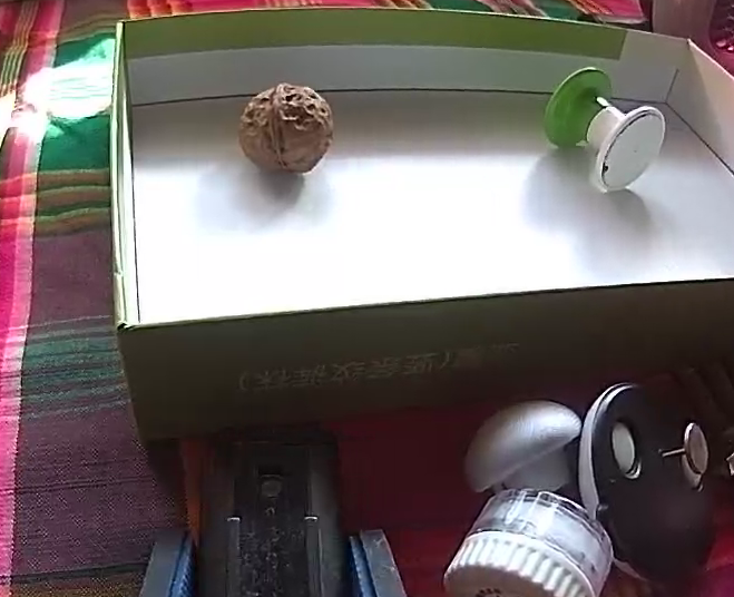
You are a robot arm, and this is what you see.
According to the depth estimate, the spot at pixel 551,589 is 10cm from the camera.
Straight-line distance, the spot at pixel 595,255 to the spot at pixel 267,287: 10cm.
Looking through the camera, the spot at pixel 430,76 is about 26cm away.
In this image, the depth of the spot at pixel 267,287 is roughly 17cm.
